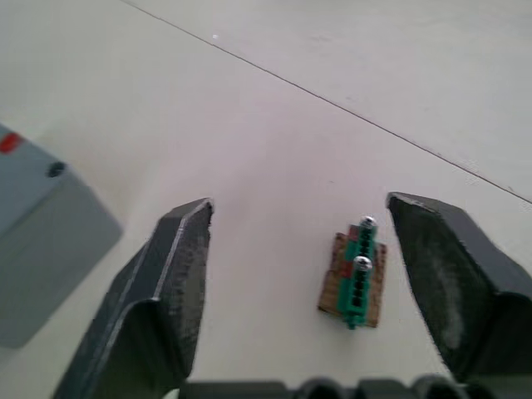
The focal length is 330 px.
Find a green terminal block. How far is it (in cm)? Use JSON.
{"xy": [353, 298], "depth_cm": 14.8}
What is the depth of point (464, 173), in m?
0.211
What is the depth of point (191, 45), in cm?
29.3
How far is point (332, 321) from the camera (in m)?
0.155
